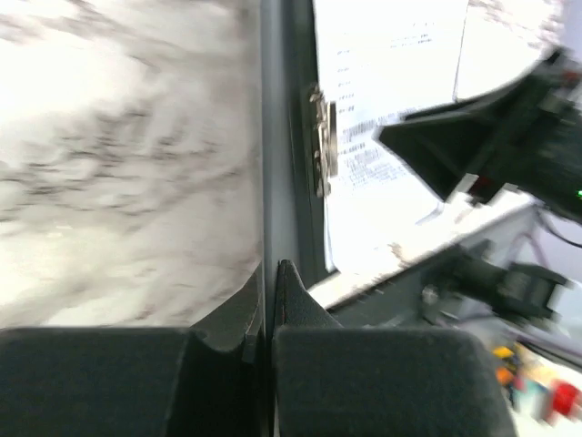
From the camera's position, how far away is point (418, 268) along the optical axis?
0.51 m

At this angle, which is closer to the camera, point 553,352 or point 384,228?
point 384,228

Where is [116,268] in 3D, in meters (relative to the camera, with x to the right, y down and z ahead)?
(-0.126, 0.032, 0.251)

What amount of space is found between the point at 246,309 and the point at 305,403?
6.3 centimetres

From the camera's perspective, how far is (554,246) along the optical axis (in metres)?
0.73

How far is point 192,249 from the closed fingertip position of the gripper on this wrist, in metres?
0.15

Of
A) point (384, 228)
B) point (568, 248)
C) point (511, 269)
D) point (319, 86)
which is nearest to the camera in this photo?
point (319, 86)

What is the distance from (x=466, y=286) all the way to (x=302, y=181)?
36.6cm

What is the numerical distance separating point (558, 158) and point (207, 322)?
23.2 cm

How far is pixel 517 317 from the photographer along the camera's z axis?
47.7 cm

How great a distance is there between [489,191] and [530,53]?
46.9cm

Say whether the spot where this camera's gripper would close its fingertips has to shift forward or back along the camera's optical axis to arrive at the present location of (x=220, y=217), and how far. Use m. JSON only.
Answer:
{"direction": "forward", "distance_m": 0.142}

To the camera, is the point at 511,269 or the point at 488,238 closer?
the point at 511,269

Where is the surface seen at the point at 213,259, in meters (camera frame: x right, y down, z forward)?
(-0.067, 0.030, 0.297)

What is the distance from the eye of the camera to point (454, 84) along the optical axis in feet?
1.48

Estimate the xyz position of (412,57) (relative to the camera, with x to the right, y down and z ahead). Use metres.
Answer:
(0.129, -0.180, 0.386)

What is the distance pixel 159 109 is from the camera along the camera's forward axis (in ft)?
0.79

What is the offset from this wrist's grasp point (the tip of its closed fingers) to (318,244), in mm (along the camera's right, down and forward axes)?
(32, 3, 220)

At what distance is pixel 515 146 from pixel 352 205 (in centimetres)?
18.1

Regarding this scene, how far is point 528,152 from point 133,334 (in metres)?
0.25

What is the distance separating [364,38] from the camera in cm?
33.6

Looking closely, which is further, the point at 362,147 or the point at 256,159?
the point at 362,147

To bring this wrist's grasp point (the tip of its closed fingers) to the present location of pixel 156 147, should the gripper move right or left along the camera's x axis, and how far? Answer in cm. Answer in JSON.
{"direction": "left", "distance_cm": 8.9}

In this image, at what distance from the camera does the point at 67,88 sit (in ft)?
0.68

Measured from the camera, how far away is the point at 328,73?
0.32 m

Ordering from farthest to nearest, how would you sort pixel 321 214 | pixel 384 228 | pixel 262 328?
1. pixel 384 228
2. pixel 321 214
3. pixel 262 328

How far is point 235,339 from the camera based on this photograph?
70 millimetres
